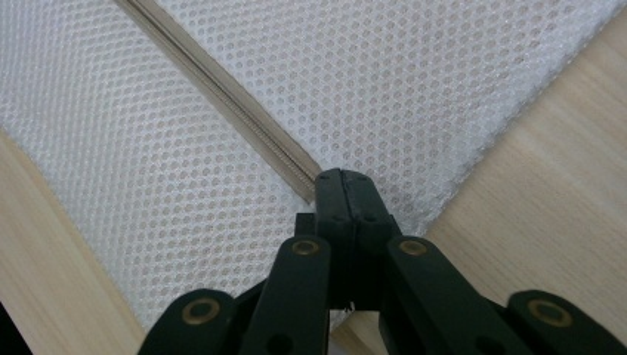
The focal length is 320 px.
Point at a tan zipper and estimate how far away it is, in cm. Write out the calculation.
Position in the image: (238, 107)
Edges: (211, 103), (235, 80)
Size in pixels = √((235 - 211)² + (103 - 80)²) = 33 px
True size ≈ 1.3 cm
Distance = focal length × true size / size in pixels = 320 × 1.3 / 33 = 12.6 cm
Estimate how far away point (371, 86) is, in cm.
11.4
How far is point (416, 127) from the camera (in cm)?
10.9
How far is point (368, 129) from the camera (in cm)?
11.2
